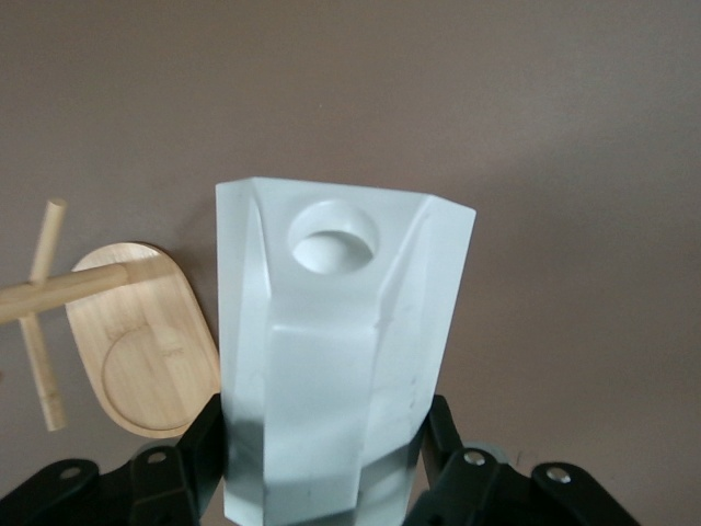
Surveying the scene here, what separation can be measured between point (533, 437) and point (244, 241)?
1.640 ft

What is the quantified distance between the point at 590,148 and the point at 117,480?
50.7 centimetres

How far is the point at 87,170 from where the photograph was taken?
0.44 m

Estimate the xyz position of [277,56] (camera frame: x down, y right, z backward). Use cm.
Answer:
(-21.7, -7.8, -43.3)

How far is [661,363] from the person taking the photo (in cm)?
49.1

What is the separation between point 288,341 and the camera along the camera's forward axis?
0.318 ft

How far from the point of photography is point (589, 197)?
18.30 inches

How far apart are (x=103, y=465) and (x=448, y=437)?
50.4cm

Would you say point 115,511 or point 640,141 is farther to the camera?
point 640,141

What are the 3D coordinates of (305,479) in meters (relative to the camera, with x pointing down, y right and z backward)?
(0.055, -0.013, -0.110)

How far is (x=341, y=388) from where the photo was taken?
0.10 metres

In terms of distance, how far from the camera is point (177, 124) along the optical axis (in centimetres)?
43.7

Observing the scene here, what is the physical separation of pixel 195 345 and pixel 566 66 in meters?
0.49

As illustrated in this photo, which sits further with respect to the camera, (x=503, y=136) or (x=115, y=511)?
(x=503, y=136)

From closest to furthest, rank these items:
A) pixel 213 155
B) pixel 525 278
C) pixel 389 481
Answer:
1. pixel 389 481
2. pixel 213 155
3. pixel 525 278

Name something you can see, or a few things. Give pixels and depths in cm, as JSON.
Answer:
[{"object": "cup", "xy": [334, 351], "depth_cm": 9.8}]

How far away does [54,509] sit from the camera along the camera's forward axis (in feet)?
0.30

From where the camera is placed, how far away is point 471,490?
0.10 meters
